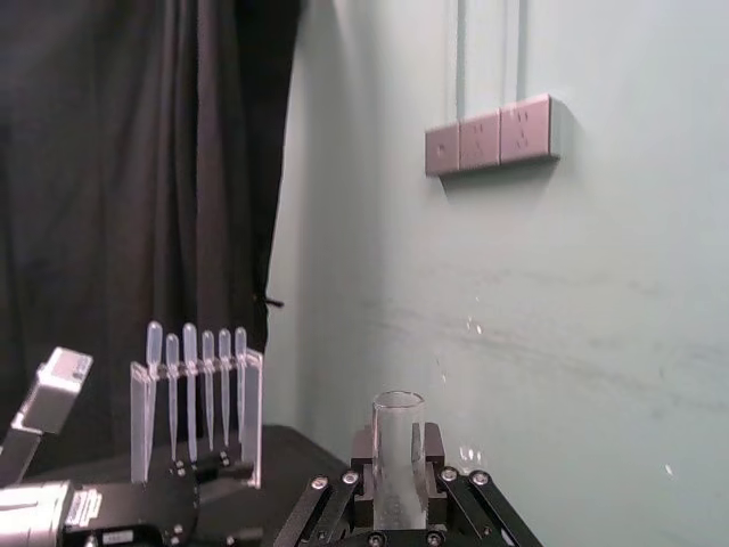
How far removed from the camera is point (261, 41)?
1.213 meters

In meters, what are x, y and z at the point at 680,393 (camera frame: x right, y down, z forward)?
(0.406, 0.147, 0.579)

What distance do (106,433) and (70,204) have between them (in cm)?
58.0

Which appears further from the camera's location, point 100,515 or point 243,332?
point 243,332

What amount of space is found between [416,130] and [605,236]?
46.9cm

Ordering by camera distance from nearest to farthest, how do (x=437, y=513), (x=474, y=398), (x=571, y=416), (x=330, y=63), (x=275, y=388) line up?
(x=437, y=513), (x=571, y=416), (x=474, y=398), (x=330, y=63), (x=275, y=388)

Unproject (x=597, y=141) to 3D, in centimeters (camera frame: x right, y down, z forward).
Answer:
(33.7, -20.5, 65.7)

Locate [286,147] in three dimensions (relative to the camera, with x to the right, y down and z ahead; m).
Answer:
(-0.263, -0.425, 1.430)

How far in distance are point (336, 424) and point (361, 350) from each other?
0.255 meters

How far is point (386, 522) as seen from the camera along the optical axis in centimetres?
14.3

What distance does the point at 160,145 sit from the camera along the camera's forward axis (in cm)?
103.3

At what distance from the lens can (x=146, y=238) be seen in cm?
107.8

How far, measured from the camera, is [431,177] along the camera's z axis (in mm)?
929

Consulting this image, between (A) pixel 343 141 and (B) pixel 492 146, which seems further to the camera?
(A) pixel 343 141

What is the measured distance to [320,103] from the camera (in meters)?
1.258

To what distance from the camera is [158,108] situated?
106.0cm

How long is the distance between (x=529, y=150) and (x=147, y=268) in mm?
892

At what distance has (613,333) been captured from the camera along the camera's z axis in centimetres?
64.6

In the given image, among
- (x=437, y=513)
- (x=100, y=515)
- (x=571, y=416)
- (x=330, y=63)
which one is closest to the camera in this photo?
(x=437, y=513)

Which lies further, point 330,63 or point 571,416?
point 330,63

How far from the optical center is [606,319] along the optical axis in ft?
2.141

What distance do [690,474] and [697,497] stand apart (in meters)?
0.027

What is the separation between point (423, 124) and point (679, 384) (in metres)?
0.657
